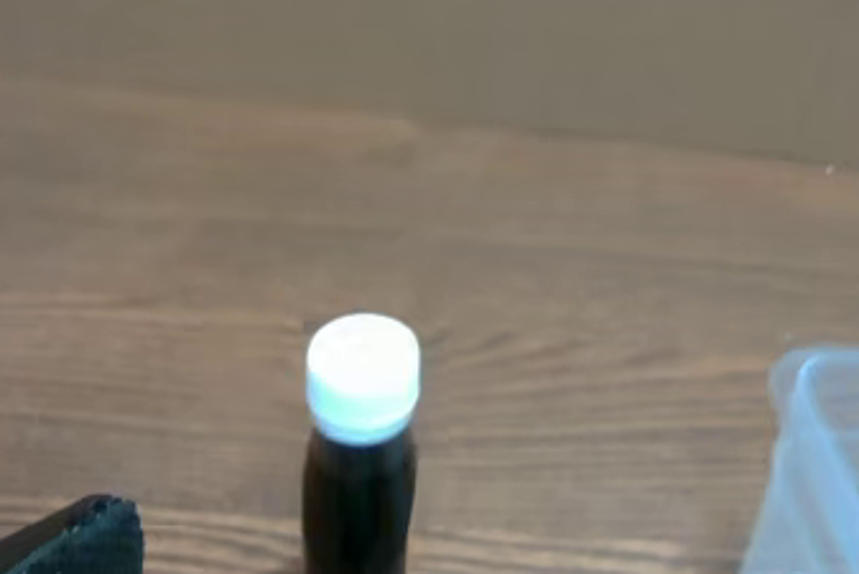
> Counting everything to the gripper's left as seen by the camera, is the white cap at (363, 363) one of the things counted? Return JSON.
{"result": "yes"}
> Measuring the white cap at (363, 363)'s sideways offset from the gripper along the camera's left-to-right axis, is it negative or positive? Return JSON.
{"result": "negative"}
